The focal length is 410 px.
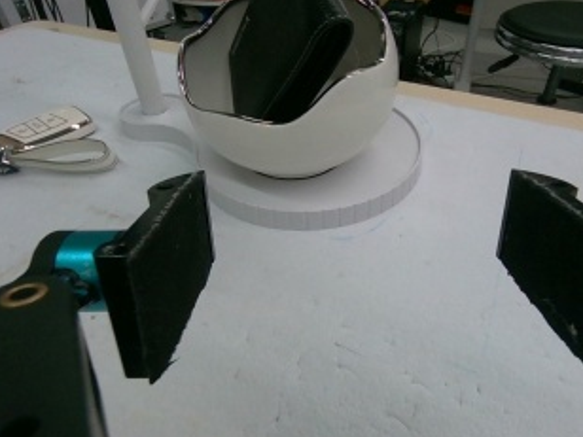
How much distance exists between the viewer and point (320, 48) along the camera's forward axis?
18.9 centimetres

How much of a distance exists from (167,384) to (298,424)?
0.196 feet

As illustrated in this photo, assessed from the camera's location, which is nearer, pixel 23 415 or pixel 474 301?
pixel 23 415

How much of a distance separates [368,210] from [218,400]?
13.6 centimetres

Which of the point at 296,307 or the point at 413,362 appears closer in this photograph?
the point at 413,362

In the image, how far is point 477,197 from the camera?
0.865 feet

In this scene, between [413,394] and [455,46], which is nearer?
[413,394]

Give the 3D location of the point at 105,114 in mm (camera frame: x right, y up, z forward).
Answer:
(-167, 94, 382)

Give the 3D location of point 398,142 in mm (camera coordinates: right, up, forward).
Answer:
(78, 55, 293)

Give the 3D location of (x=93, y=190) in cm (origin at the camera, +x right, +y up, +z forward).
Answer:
(-13.6, 2.0, 29.6)

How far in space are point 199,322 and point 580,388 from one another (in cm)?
17.1

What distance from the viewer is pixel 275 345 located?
0.191 meters

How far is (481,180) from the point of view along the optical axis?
27.8cm

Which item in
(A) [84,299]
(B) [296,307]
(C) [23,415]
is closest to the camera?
(C) [23,415]

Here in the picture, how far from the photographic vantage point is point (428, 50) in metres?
2.086

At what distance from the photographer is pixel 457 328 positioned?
0.189 meters

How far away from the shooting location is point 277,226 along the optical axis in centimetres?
25.0

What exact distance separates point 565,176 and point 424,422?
0.704 ft

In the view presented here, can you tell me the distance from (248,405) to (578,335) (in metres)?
0.130

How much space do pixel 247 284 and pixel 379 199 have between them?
0.097 metres

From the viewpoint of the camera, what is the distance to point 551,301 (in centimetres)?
8.8

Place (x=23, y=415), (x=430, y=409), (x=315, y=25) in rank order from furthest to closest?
(x=315, y=25) → (x=430, y=409) → (x=23, y=415)

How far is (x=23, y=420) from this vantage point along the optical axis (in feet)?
0.161
